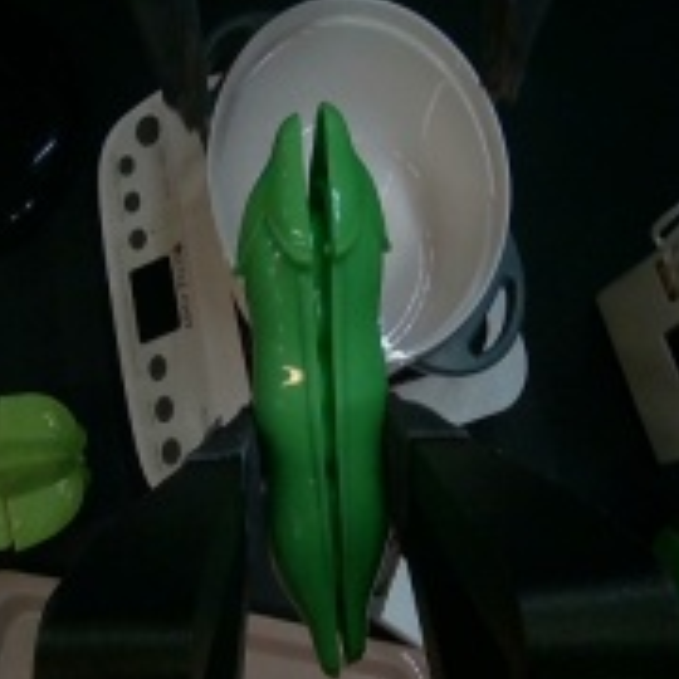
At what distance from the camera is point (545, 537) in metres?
0.084

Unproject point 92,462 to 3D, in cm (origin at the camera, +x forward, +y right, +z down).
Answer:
(25.7, -11.1, 4.1)

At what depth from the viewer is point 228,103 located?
0.216 metres

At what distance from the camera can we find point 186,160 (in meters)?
0.261

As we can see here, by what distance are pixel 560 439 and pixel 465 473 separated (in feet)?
0.705

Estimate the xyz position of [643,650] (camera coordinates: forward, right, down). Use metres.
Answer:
(0.074, 0.037, 0.028)

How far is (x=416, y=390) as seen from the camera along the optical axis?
0.833 feet

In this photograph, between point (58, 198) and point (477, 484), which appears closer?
point (477, 484)

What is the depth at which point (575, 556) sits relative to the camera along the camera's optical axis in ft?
0.263

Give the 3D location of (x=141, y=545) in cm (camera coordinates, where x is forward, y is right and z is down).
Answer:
(8.3, -2.8, 2.2)

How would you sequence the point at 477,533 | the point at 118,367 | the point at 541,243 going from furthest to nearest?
the point at 541,243 > the point at 118,367 > the point at 477,533

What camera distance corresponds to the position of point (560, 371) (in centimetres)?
30.7

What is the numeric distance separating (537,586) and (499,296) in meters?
0.177

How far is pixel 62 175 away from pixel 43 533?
0.432 feet

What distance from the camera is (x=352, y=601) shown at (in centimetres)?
12.1

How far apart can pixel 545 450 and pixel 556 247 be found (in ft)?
0.277

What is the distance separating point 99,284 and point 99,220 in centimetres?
2.6

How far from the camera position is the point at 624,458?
0.302 metres

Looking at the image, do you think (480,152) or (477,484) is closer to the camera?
(477,484)

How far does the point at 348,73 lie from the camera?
241 millimetres

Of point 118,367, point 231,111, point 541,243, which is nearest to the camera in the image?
point 231,111

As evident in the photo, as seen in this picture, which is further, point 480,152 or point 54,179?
point 54,179

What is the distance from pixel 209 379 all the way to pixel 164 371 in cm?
2.1
